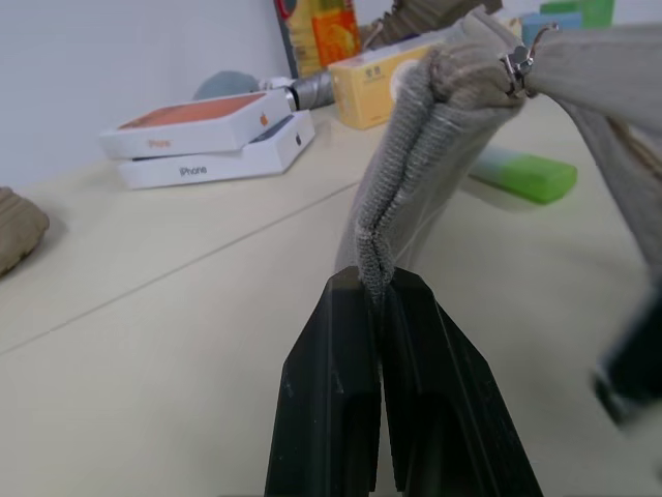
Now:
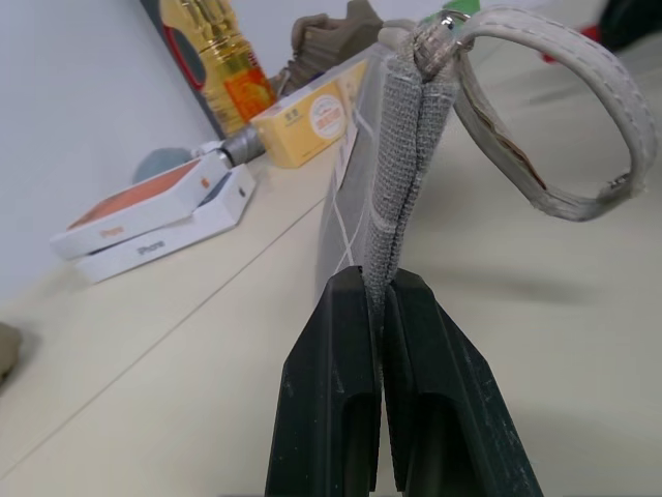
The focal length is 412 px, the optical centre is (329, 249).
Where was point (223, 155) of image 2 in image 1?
[290, 95]
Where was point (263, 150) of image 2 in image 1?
[332, 101]
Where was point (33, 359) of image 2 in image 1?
[55, 248]
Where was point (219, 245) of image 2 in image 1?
[260, 189]
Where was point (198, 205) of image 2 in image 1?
[250, 141]
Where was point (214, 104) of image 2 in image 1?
[296, 38]
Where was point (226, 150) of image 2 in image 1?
[294, 91]
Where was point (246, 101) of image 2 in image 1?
[329, 45]
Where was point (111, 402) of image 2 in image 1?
[111, 317]
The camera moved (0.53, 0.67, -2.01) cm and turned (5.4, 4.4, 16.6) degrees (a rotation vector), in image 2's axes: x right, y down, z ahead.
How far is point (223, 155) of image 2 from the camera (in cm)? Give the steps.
In image 1: (290, 95)
Lens distortion: small
With the camera's turn undone = (290, 95) rotated by (-5.4, -4.4, -16.6) degrees = (223, 157)
Disparity in y = 157 - 155 = 2 px, too small to triangulate
Estimated depth ≈ 51.0 cm
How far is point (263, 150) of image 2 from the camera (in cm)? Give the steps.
In image 1: (332, 101)
Lens distortion: small
With the camera's turn undone = (332, 101) rotated by (-5.4, -4.4, -16.6) degrees = (265, 152)
Disparity in x = 265 - 263 = 2 px, too small to triangulate
Estimated depth ≈ 53.8 cm
